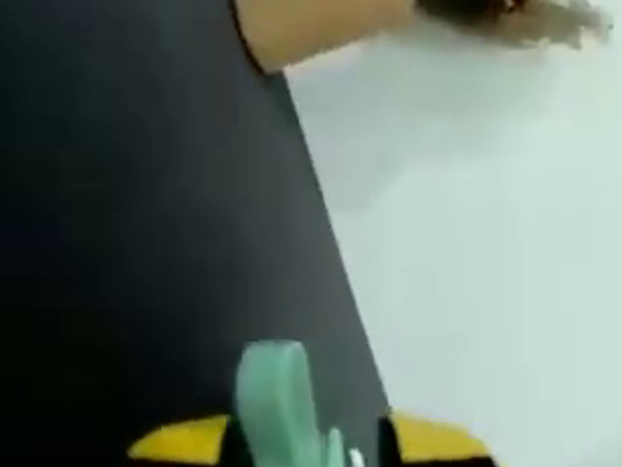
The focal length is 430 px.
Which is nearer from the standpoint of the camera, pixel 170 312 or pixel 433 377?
pixel 170 312

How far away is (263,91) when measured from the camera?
1.113 feet

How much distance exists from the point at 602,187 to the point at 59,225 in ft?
1.977

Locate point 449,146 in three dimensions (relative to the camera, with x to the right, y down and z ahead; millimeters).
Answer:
(165, -103, 481)

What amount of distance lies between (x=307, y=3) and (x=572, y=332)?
0.611 m

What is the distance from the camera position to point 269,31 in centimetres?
30.8

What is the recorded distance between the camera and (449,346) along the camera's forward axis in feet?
1.969

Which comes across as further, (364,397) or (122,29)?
(364,397)

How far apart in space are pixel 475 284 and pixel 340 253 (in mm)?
194

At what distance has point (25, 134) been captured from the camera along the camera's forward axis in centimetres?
8.5

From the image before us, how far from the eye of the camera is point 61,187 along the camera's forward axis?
96 millimetres

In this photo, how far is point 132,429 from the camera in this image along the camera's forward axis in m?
0.100

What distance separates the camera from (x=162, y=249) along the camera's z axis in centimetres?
14.1

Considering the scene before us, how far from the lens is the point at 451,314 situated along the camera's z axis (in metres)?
0.576

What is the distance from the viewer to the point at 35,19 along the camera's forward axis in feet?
0.293

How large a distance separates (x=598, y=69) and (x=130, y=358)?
22.38 inches

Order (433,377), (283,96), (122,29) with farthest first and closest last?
(433,377) > (283,96) > (122,29)

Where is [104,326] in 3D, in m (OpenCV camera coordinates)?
(-0.055, 0.025, 0.102)

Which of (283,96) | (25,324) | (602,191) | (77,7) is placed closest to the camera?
(25,324)

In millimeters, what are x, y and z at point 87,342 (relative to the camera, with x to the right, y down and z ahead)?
(-56, 28, 94)

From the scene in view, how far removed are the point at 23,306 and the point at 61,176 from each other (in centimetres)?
3.7

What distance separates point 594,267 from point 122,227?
62.9 cm

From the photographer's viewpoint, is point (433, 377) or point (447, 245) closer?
point (447, 245)
